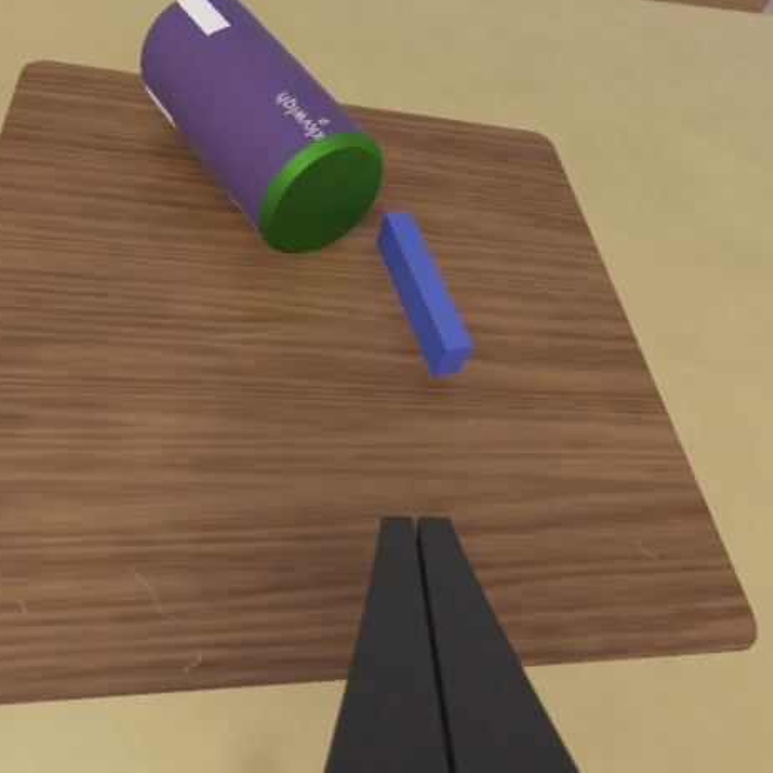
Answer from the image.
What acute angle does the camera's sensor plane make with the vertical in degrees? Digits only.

52

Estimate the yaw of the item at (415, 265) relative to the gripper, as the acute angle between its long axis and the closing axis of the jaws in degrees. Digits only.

72

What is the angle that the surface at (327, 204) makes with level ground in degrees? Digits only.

90

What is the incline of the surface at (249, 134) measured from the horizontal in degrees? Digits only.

51

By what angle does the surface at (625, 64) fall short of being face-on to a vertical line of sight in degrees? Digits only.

0

